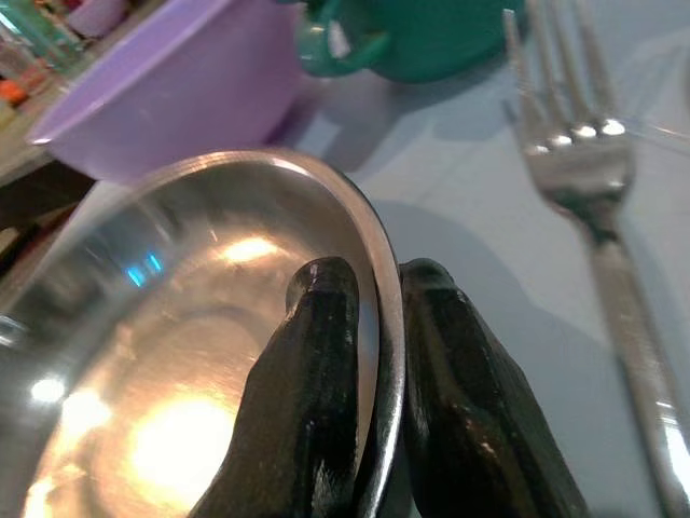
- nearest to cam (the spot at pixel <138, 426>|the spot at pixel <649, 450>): spot at pixel <649, 450>
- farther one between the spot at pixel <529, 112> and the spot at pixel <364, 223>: spot at pixel <529, 112>
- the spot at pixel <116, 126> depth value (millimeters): 143
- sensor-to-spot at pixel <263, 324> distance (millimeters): 138
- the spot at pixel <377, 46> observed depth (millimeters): 138
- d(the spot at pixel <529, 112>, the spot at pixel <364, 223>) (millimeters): 64
